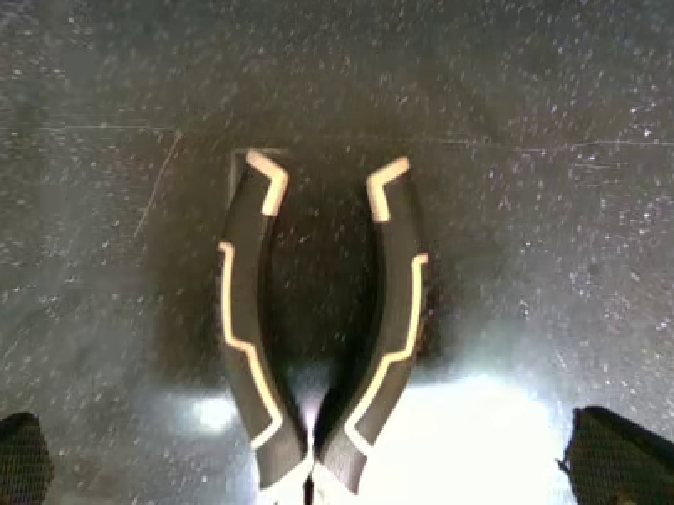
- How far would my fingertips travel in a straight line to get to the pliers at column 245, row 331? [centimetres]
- 5.2 cm
